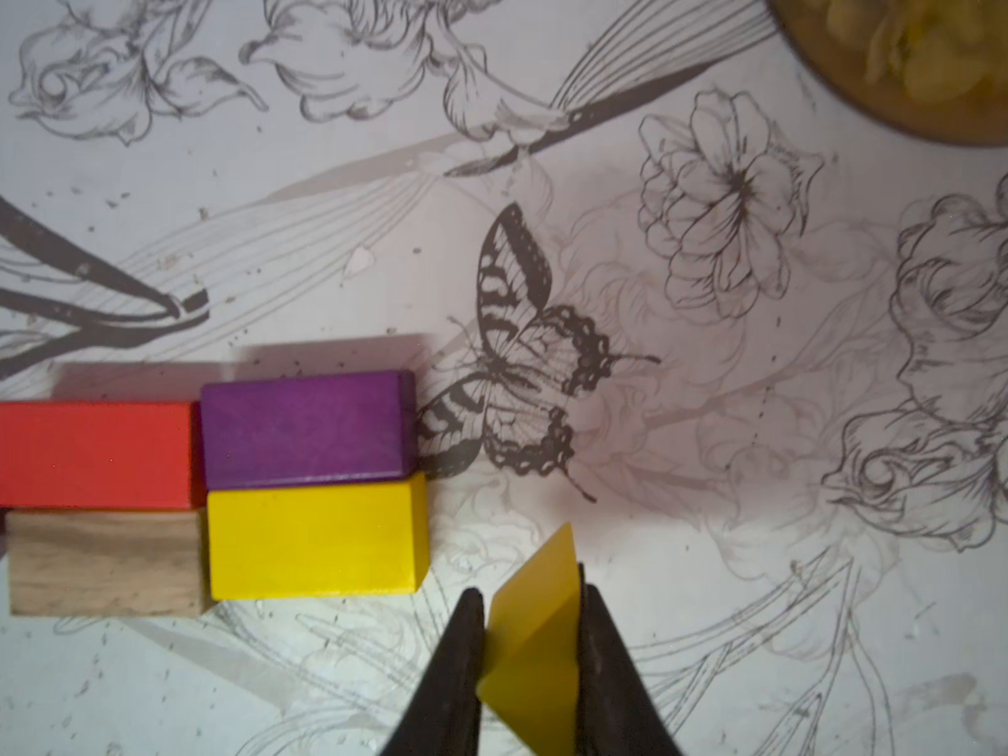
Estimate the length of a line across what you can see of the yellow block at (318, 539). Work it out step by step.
Physical size ~ 3.0 cm
Edges: (316, 486), (321, 595)
Size in pixels = sqrt((321 - 316)**2 + (595 - 486)**2) = 109 px
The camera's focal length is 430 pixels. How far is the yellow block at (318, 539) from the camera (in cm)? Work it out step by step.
Depth = focal length * physical size / size in pixels = 430 * 3.0 / 109 = 11.8 cm
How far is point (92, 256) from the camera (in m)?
0.139
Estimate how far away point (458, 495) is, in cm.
13.7
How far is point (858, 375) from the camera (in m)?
0.132
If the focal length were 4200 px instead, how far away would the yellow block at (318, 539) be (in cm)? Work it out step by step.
Depth = focal length * physical size / size in pixels = 4200 * 3.0 / 109 = 115.6 cm
